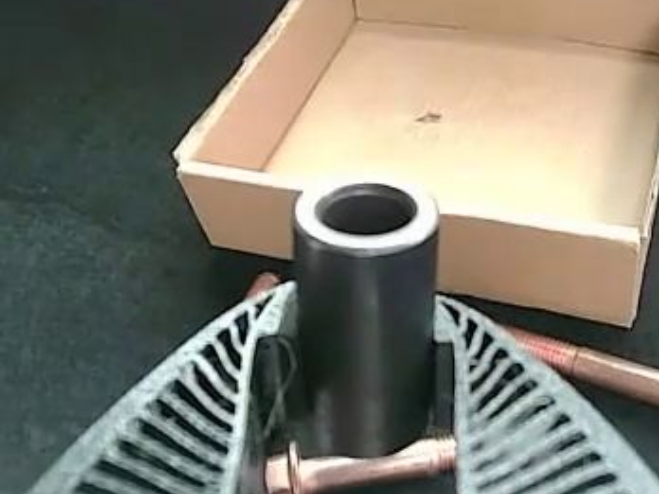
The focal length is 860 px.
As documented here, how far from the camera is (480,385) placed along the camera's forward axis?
109 millimetres

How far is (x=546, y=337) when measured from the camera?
0.280 metres

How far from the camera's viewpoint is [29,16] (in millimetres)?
462

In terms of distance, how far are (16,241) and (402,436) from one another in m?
0.259

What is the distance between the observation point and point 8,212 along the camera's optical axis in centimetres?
35.6

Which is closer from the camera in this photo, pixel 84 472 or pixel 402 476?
pixel 84 472

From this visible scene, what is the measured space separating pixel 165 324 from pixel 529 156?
14.9 centimetres

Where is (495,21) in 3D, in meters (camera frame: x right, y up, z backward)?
(0.075, 0.102, -0.380)

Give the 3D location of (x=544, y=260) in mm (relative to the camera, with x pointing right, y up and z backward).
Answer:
(66, -4, -261)

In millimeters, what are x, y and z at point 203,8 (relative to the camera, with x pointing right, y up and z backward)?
(-65, 124, -441)

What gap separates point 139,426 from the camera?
0.329 ft

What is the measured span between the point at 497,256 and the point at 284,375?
0.160 meters

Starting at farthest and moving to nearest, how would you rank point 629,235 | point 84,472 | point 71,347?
point 71,347 > point 629,235 > point 84,472

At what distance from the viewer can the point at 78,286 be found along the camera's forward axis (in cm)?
32.3

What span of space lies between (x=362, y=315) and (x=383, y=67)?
0.284 m

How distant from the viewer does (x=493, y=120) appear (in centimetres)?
34.5

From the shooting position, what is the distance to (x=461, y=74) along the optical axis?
369 millimetres

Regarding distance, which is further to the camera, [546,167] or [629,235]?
[546,167]

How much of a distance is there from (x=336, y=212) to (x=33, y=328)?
0.222 m

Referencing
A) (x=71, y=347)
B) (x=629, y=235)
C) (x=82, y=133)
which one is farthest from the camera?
(x=82, y=133)

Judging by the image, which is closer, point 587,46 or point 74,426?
point 74,426

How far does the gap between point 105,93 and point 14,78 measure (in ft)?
0.175

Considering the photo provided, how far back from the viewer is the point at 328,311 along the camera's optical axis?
11.3cm
